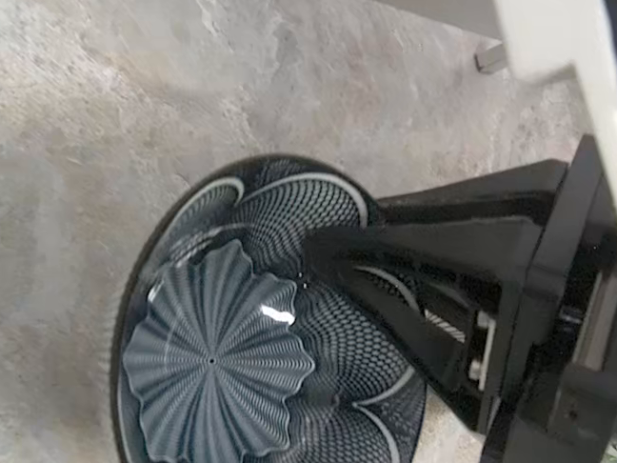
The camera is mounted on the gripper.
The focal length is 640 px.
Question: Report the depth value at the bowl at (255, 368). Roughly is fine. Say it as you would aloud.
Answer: nineteen centimetres

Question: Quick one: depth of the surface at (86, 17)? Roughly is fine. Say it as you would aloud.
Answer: twenty-two centimetres

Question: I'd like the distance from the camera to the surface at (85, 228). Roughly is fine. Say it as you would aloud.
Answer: twenty-one centimetres

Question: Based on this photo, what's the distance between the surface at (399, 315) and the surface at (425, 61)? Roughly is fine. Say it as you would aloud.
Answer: twenty-two centimetres

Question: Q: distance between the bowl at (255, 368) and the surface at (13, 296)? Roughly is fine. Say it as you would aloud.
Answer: seven centimetres

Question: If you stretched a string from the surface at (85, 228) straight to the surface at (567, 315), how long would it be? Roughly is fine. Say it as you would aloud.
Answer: fifteen centimetres

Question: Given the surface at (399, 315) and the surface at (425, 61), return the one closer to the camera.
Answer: the surface at (399, 315)

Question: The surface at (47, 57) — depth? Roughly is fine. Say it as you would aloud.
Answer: twenty-one centimetres

